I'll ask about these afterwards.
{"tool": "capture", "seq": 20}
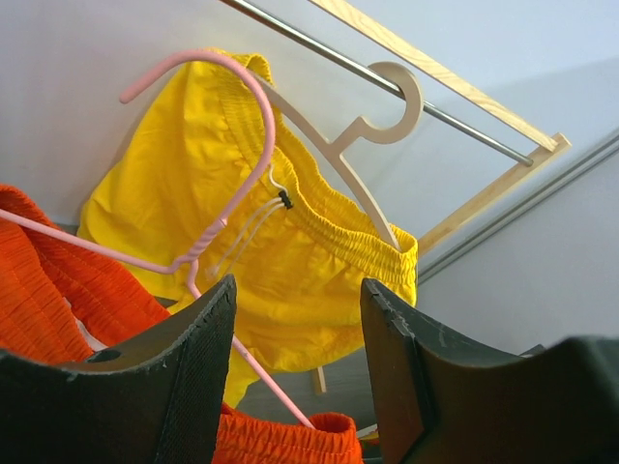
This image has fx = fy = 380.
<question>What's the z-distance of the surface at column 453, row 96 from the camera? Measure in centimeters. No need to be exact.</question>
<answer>63 cm</answer>
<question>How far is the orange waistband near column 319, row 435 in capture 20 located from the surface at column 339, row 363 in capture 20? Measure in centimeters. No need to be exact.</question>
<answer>66 cm</answer>
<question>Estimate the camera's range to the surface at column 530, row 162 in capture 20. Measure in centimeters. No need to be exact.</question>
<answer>48 cm</answer>
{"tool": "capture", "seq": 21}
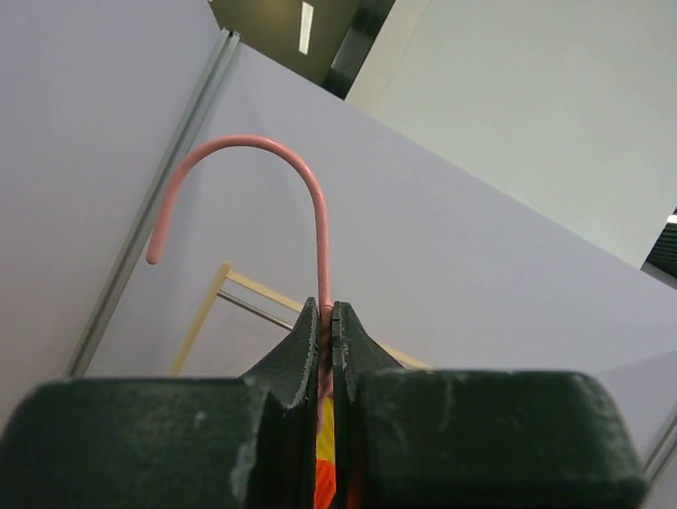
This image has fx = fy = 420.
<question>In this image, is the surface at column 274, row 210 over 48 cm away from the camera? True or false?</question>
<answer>true</answer>
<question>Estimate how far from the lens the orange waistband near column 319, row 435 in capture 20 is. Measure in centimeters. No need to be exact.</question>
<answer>21 cm</answer>
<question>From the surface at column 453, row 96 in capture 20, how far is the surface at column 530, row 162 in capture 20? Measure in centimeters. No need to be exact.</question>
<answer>21 cm</answer>
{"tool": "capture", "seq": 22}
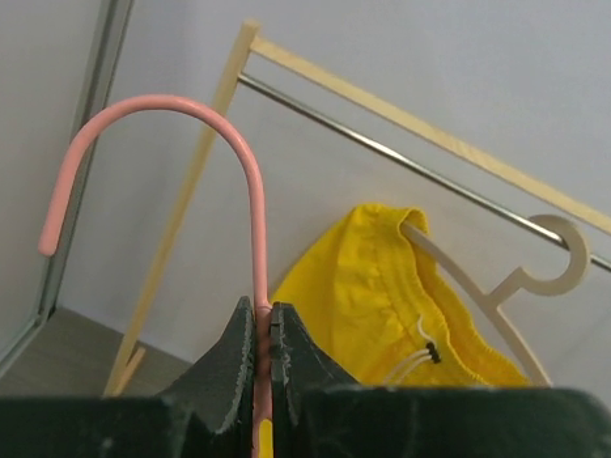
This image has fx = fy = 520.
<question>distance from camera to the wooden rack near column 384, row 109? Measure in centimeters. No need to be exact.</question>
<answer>45 cm</answer>
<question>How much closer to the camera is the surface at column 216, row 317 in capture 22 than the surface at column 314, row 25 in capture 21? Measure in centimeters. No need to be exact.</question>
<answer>136 cm</answer>
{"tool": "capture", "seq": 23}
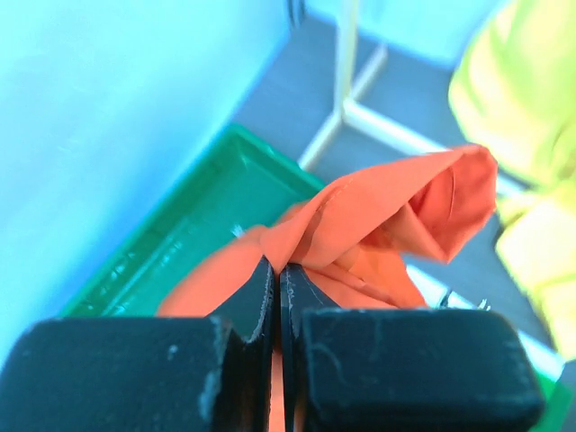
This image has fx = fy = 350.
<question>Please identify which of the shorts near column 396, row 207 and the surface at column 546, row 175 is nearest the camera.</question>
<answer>the shorts near column 396, row 207</answer>
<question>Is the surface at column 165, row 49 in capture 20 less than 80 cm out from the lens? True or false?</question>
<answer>true</answer>
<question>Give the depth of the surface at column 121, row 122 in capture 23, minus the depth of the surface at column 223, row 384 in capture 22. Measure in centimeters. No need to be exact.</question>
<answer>34 cm</answer>
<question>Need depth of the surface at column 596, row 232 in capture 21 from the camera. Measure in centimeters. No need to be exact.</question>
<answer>100 cm</answer>
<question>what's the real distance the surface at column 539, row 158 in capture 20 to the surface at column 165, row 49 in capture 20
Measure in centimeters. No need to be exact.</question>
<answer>50 cm</answer>
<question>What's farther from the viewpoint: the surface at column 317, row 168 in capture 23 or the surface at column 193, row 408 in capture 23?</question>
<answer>the surface at column 317, row 168 in capture 23</answer>
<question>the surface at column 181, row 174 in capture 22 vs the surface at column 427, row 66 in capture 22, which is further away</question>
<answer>the surface at column 181, row 174 in capture 22</answer>
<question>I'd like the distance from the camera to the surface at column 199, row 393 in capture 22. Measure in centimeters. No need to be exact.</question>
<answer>8 cm</answer>
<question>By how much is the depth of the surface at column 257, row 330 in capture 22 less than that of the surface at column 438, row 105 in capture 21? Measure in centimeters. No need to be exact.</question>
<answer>81 cm</answer>
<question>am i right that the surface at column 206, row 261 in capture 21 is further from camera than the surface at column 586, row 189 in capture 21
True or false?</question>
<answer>false</answer>
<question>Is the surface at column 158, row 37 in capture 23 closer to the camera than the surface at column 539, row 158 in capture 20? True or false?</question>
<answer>true</answer>
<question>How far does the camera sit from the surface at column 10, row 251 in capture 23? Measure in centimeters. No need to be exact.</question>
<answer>38 cm</answer>
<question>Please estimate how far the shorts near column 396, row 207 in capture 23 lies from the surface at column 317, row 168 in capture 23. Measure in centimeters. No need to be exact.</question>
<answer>42 cm</answer>
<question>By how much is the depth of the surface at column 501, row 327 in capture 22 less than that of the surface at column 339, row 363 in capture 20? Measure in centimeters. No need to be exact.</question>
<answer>31 cm</answer>
